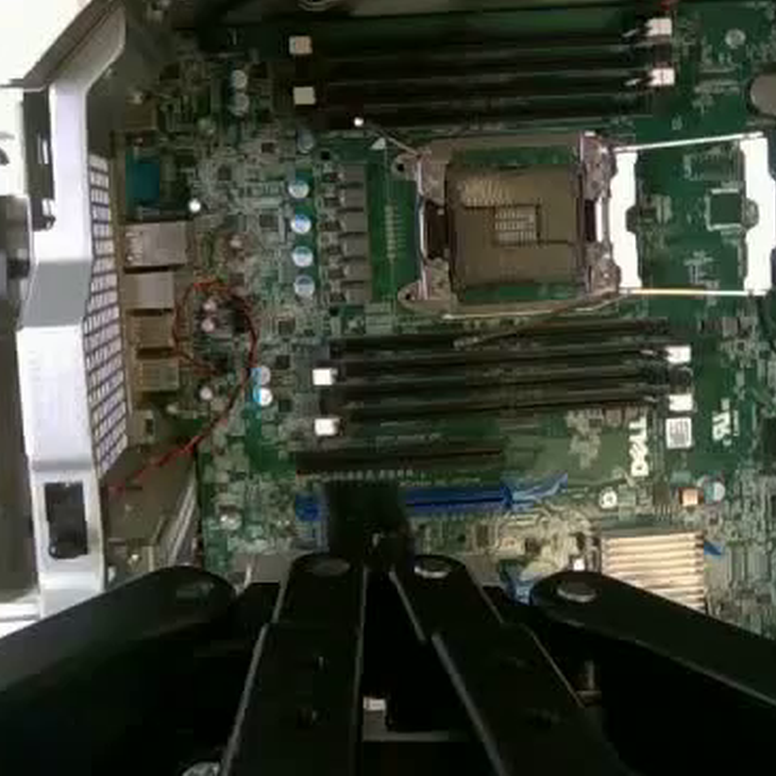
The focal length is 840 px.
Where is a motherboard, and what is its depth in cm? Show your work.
Location: (477, 260)
Endpoints: (470, 13), (489, 565)
Apparent size = sqrt((489 - 470)^2 + (565 - 13)^2) = 552 px
Real size: about 23.9 cm
Distance from the camera = focal length * real size / apparent size = 840 * 23.9 / 552 = 36.4 cm
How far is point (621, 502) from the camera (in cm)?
36.6
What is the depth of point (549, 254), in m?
0.358
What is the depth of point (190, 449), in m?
0.359
